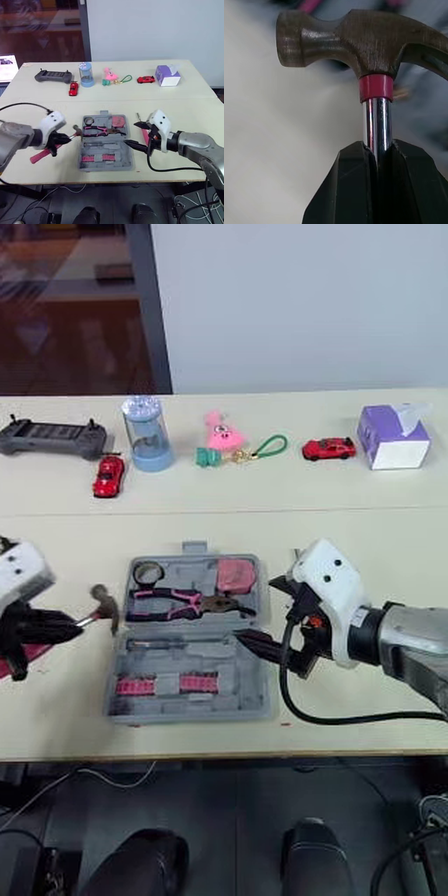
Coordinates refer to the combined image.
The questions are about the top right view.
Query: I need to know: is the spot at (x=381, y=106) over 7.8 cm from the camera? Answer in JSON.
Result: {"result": true}
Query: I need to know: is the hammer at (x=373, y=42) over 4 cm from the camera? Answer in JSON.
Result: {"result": true}
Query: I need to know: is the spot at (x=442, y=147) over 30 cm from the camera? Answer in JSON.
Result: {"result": false}
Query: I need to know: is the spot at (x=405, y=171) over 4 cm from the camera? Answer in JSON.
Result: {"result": true}
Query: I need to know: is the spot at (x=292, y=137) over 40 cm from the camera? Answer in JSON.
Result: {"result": false}
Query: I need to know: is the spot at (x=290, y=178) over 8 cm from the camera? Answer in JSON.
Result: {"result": true}
